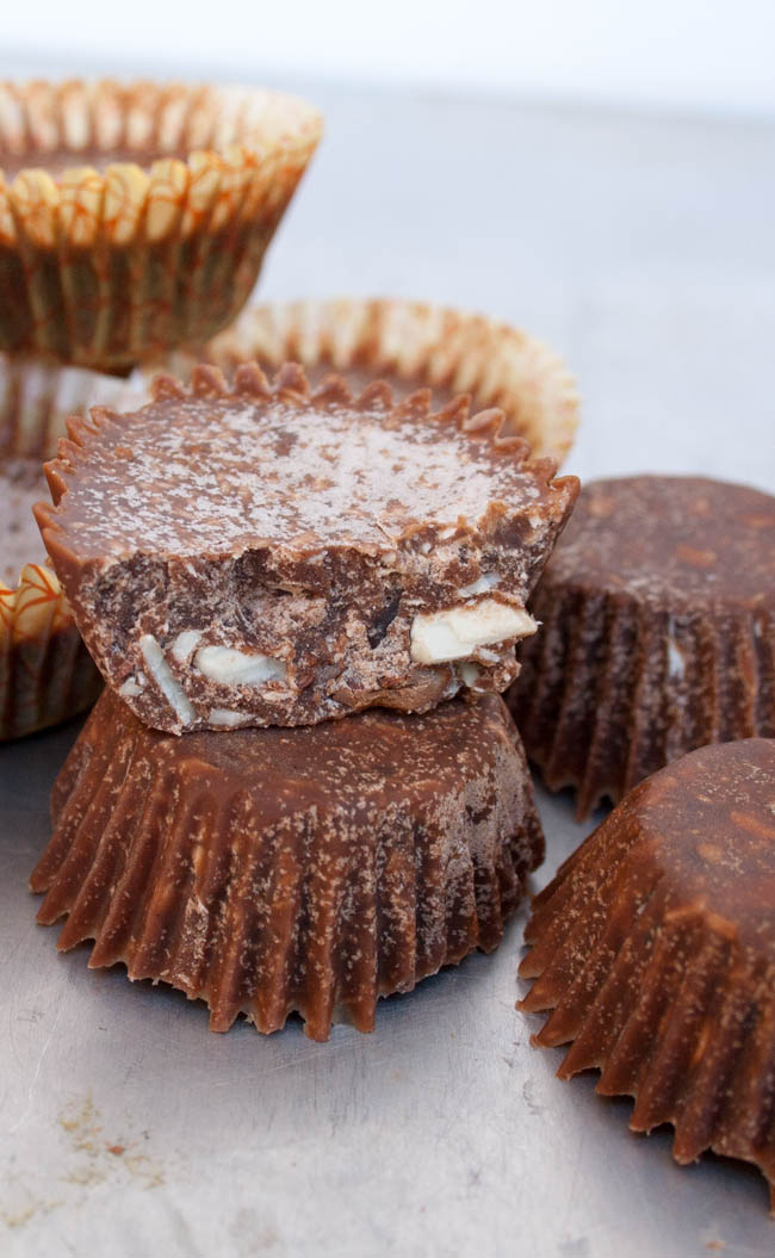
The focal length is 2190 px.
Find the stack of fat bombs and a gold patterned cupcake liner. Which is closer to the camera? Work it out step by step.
Stack of fat bombs: at (295, 687), depth ~ 18.1 cm
Gold patterned cupcake liner: at (411, 359), depth ~ 26.7 cm
Compare the depths: 18.1 < 26.7
Closer: stack of fat bombs
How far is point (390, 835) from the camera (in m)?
0.180
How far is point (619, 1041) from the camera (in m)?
0.176
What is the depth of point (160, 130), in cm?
25.1
